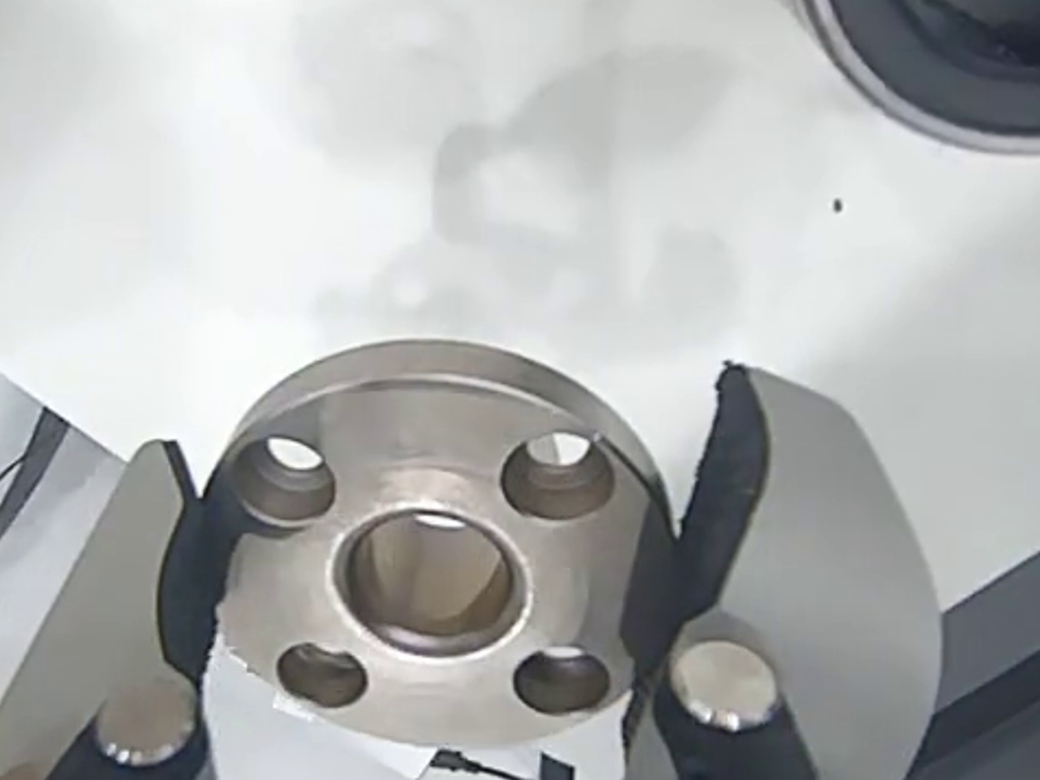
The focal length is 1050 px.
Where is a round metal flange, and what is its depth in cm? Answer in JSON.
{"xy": [444, 518], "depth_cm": 12.0}
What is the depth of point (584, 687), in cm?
12.4
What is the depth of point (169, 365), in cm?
21.8
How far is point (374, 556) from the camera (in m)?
0.122
